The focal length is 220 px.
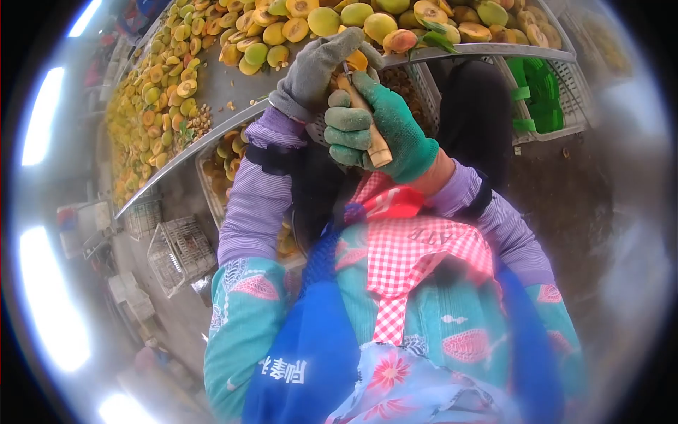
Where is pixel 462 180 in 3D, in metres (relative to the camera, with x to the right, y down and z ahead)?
(0.129, -0.033, 0.220)

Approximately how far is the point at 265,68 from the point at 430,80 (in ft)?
1.273

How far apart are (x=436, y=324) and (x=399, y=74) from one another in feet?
2.583

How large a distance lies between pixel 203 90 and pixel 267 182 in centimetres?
49.9

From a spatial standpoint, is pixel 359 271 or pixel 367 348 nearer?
pixel 367 348

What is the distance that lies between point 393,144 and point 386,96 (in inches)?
1.95

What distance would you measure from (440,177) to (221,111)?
1.750 feet

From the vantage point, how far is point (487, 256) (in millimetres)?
172

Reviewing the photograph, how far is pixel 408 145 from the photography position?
0.662 ft

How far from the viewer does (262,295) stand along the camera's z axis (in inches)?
8.08

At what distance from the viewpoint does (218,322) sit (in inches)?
6.76

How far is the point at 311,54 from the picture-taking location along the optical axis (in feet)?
0.606

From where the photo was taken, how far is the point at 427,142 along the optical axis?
8.39 inches

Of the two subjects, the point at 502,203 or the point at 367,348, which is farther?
the point at 502,203

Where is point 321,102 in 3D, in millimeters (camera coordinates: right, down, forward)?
(-32, -126, 230)

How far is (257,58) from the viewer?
0.363 meters

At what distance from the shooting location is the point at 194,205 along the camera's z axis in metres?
1.122

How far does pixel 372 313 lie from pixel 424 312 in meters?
0.047

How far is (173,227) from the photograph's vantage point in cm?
95.6

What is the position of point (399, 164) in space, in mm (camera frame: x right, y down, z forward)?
(52, -47, 216)
